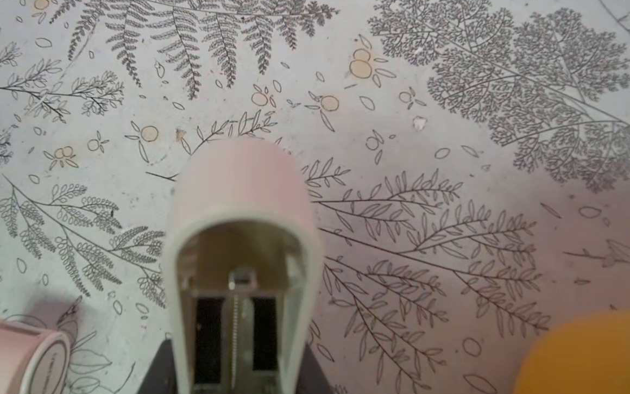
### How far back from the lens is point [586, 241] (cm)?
Roughly 17.7cm.

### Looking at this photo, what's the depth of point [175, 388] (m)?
0.070m from the camera.

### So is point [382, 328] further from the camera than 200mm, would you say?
No.

